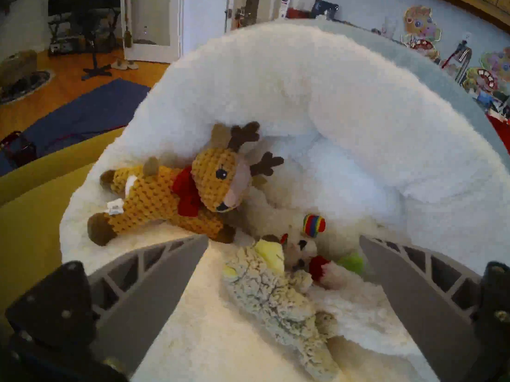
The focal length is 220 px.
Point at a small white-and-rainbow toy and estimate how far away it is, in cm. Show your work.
Location: (312, 225)
Opposite edges: (312, 238), (315, 214)
Span in pixels = sqrt((315 - 312)^2 + (238 - 214)^2) = 24 px
Physical span: about 3.3 cm
Depth = focal length * physical span / span in pixels = 220 * 3.3 / 24 = 30.2 cm
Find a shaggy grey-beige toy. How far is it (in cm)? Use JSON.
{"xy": [274, 299], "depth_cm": 18.0}
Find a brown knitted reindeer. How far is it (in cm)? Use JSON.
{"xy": [172, 199], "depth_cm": 22.3}
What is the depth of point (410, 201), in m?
0.212
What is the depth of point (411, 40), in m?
1.364
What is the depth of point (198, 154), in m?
0.244
